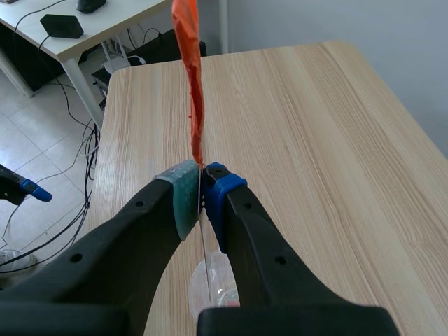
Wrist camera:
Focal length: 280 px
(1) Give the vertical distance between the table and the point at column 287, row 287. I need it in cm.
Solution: Its height is 32.2 centimeters.
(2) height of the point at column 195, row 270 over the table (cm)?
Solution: Its height is 0.0 centimeters.
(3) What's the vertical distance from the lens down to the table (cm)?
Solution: It's 38.4 centimeters up.
